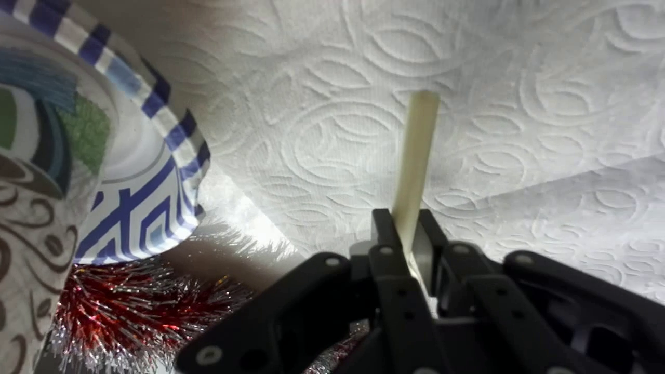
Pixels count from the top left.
- Let me know the depth of point 579,100. I need it in cm. Roughly is fine.
- Maybe 15 centimetres.
- For this image, determine the depth of point 70,142. I need it in cm. Roughly is fine.
- About 13 centimetres from the camera.
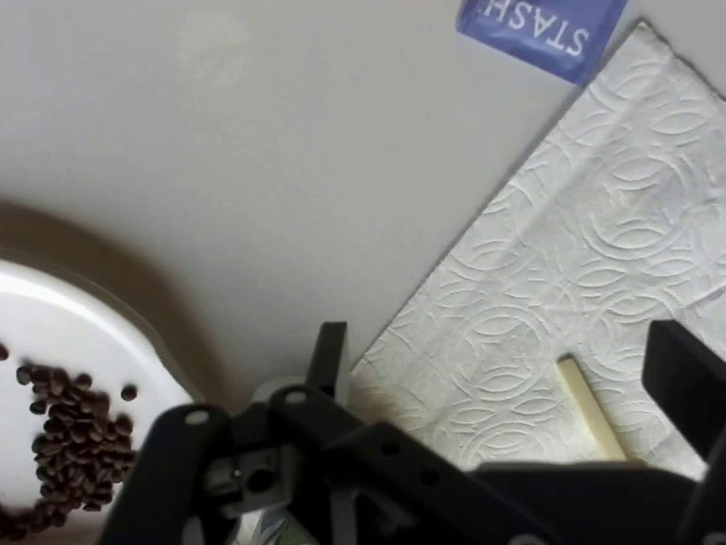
- Let me know the depth of point 159,390. I need it in cm. Roughly is fine.
- Maybe 31 centimetres.
- For this image, determine the depth of point 533,250. I need it in cm. Roughly is fine.
- About 28 centimetres from the camera.
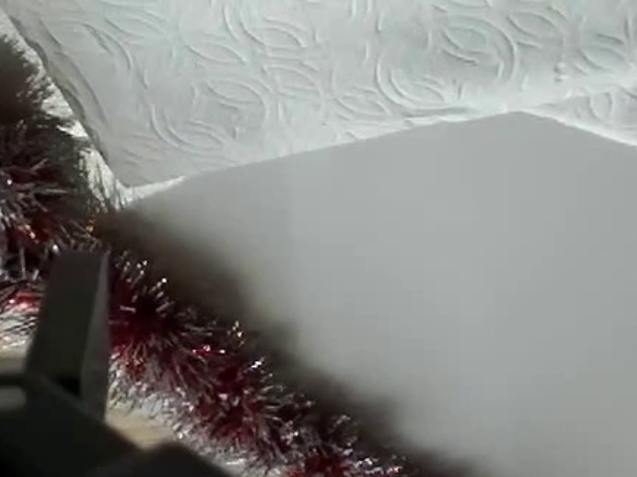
- Let me know the depth of point 561,398. I need it in cm. Roughly is fine.
- Maybe 76 centimetres.
- For this image, determine the depth of point 561,211. I need it in cm. Roughly is fine.
- About 57 centimetres from the camera.
